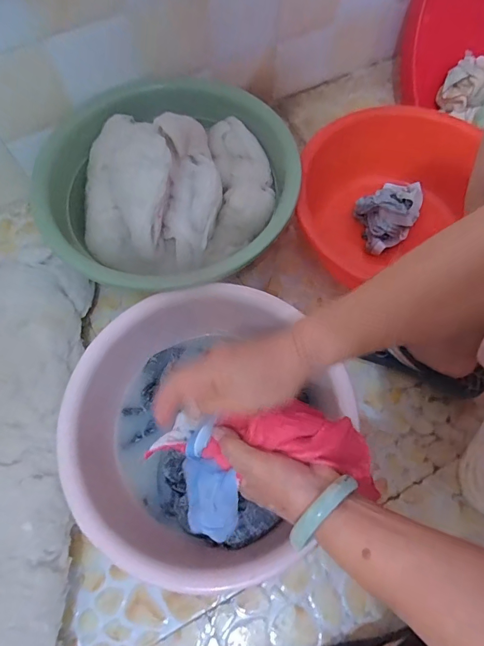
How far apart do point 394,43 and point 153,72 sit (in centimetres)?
64.7

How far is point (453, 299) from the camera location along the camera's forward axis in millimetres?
305

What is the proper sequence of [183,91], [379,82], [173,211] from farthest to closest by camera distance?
[379,82], [183,91], [173,211]

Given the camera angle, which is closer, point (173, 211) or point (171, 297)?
point (171, 297)

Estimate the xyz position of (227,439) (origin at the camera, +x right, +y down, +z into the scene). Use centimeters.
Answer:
(-1.3, 11.0, 37.3)

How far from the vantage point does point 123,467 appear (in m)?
0.612

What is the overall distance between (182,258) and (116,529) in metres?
0.405

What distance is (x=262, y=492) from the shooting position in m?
0.351

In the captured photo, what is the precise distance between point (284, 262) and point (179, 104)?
1.204 feet

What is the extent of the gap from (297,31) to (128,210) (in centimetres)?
62.3

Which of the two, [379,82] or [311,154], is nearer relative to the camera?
[311,154]

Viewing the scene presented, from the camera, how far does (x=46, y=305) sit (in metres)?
0.686

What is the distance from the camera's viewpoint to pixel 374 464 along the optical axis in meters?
0.651

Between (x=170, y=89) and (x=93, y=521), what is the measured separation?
731 mm

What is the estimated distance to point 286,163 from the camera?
693 mm

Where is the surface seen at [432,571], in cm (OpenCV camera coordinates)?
(13.3, 17.4, 27.7)

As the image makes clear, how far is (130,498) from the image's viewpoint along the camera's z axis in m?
0.575

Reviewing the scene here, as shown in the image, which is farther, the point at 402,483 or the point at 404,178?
the point at 404,178

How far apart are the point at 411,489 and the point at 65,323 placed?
64.1cm

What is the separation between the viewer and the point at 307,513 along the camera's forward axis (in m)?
0.332

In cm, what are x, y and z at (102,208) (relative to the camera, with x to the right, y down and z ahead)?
(-24.4, -20.1, 69.4)

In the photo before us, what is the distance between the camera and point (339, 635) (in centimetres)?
56.1

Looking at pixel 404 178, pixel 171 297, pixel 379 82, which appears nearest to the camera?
pixel 171 297
